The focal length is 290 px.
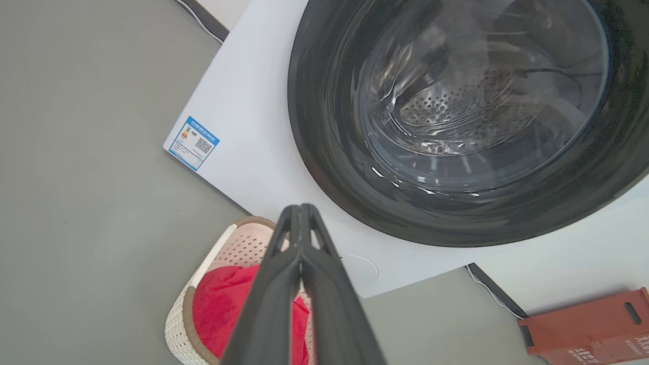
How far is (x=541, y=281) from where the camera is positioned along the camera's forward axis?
1.342 metres

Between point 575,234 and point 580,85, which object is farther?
point 575,234

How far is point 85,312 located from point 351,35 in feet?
1.766

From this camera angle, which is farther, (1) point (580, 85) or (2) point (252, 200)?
(2) point (252, 200)

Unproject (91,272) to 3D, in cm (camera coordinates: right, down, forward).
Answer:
(-35.8, 13.9, 40.3)

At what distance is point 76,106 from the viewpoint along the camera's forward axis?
523 millimetres

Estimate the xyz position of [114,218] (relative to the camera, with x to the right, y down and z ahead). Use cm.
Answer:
(-36.5, 6.2, 46.6)

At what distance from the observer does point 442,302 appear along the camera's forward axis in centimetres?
107.9

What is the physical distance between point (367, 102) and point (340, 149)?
0.088 metres

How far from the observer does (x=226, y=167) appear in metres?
0.610

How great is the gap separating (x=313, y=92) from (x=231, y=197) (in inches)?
13.08

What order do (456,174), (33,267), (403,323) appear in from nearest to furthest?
1. (33,267)
2. (456,174)
3. (403,323)

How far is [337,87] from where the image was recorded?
1.419 ft

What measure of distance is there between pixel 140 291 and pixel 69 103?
0.398 meters

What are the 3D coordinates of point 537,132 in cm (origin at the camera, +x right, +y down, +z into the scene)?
(33.4, -7.9, 46.7)

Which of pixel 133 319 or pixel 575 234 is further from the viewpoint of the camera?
pixel 575 234

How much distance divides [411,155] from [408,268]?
0.276 m

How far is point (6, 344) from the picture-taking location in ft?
0.982

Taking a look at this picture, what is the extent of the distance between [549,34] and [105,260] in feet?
2.302

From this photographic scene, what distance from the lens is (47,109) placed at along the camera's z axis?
18.92 inches

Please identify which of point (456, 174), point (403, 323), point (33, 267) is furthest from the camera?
point (403, 323)

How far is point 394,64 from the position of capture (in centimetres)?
41.0

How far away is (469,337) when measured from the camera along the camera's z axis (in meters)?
1.085
